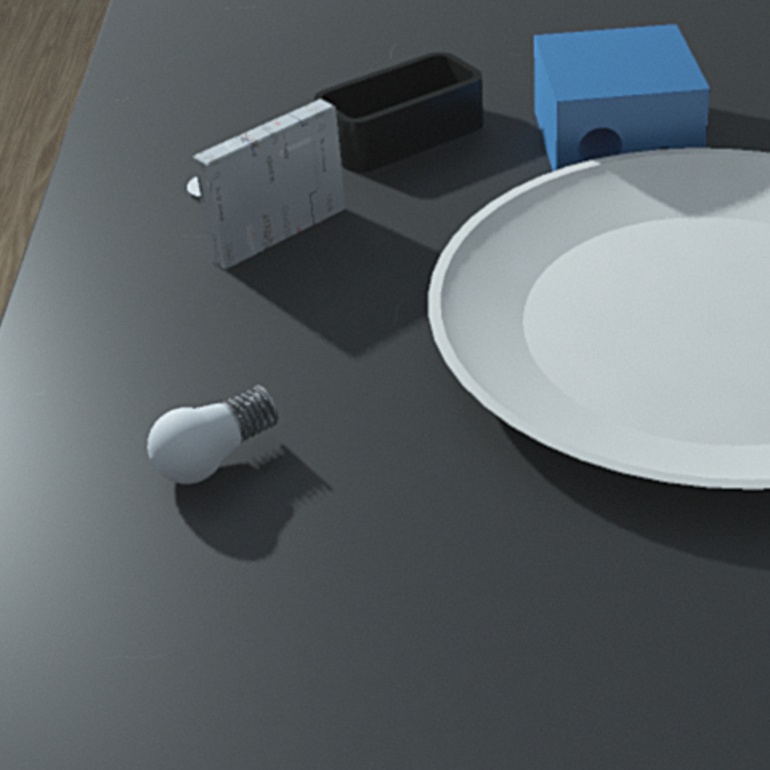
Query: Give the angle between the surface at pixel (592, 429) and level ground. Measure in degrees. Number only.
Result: 20
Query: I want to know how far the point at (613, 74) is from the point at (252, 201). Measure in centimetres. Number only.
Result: 18.2
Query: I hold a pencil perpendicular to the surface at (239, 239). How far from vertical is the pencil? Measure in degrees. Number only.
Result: 90
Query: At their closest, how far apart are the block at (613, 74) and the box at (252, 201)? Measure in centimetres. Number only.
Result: 10.1
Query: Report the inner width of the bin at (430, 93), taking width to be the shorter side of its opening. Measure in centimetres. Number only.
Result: 3.3
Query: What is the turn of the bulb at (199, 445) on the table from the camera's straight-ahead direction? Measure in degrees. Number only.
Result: 56
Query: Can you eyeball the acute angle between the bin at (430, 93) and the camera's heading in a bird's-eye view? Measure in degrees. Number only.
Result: 60
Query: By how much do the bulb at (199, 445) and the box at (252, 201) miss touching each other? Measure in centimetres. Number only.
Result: 10.9
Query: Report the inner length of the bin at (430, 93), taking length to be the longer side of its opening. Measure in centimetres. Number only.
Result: 7.4
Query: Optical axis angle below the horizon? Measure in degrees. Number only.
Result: 38
